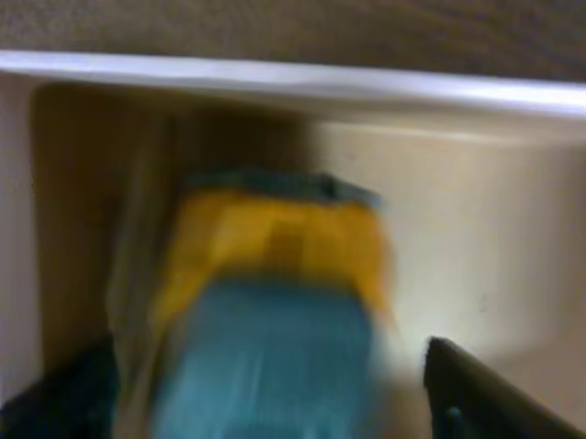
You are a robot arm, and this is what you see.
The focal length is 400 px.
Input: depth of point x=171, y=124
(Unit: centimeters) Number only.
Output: 15.2
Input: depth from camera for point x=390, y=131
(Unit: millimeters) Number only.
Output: 154
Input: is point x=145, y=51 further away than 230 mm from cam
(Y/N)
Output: N
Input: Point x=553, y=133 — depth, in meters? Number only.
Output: 0.151
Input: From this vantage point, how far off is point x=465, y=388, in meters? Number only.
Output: 0.077
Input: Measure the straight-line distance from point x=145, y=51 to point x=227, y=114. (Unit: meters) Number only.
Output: 0.040
